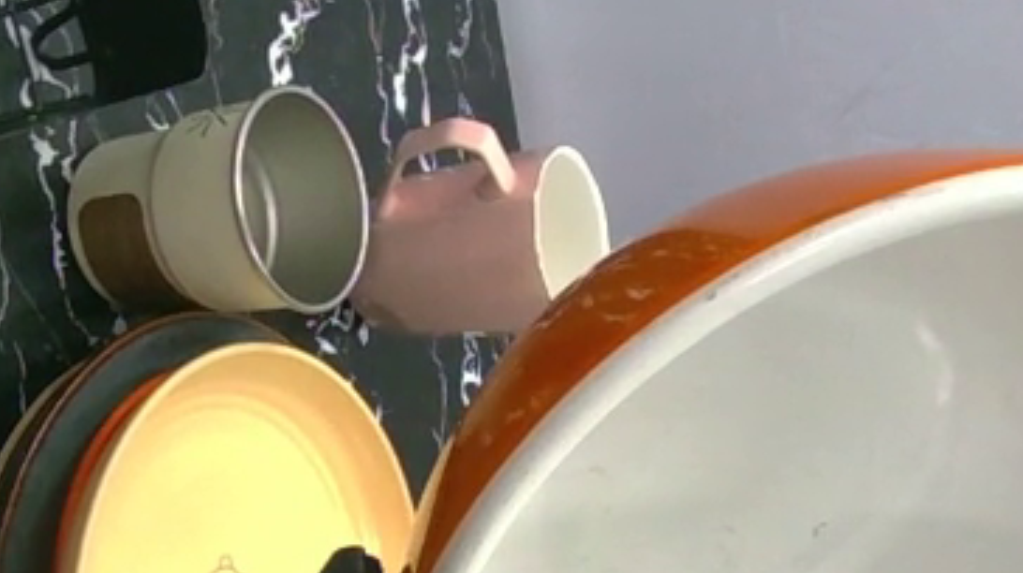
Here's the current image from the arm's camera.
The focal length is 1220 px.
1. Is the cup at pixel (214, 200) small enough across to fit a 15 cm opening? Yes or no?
Yes
